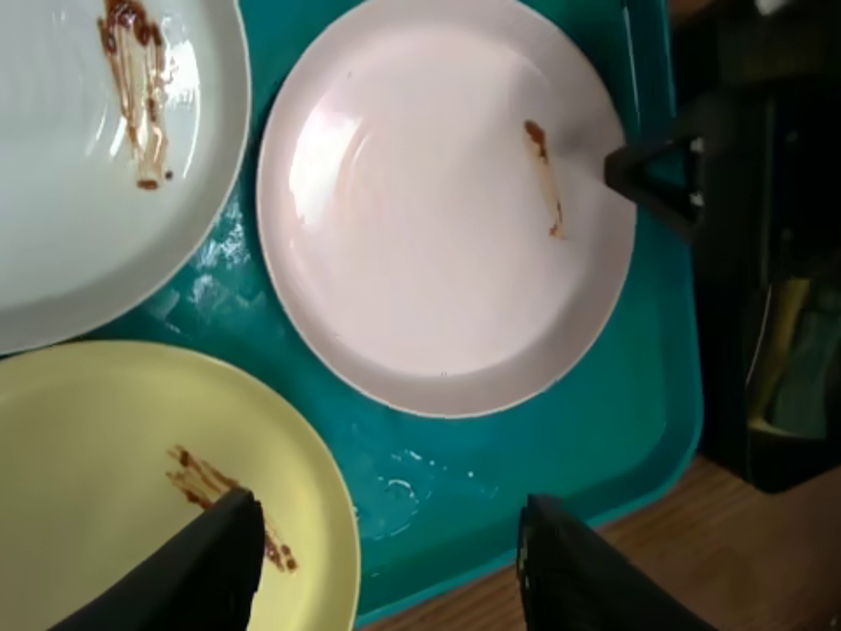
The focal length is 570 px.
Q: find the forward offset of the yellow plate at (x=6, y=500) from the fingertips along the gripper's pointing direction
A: Around 3.2 inches to go.
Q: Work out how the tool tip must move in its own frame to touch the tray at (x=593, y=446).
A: In the end effector's own frame, reaching the tray at (x=593, y=446) takes a move of 4.4 inches to the right, 5.0 inches down and 7.0 inches forward.
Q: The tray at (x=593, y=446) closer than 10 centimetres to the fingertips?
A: no
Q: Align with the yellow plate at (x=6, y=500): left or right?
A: Left, I think.
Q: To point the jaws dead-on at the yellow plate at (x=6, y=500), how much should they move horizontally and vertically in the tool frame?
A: Go 5.4 inches to the left and 3.0 inches down.
